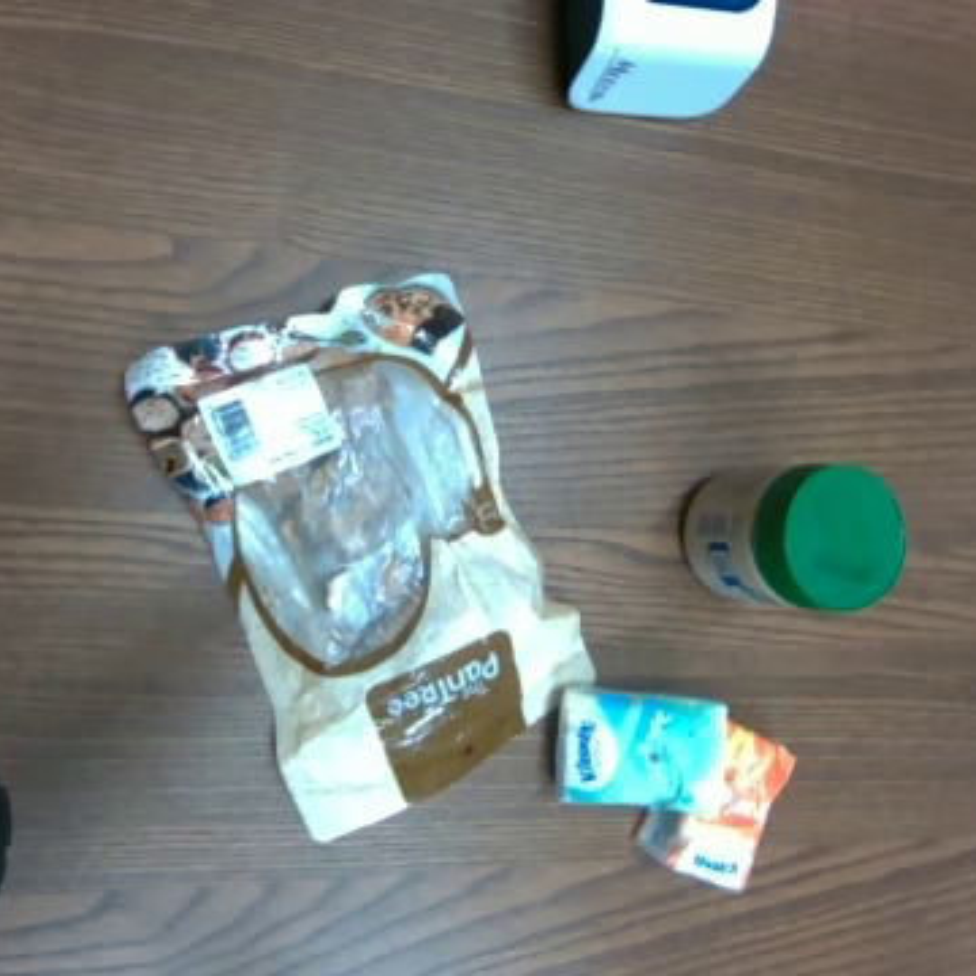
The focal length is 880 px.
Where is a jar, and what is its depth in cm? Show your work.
Pixel: (795, 532)
Edge pixels: (684, 538), (906, 538)
Size in pixels = 906 - 684 = 222 px
Physical size ≈ 10.0 cm
Distance from the camera = focal length × physical size / size in pixels = 880 × 10.0 / 222 = 39.6 cm
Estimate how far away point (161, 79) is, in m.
0.391
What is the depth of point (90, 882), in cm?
37.2
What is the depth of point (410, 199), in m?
0.422
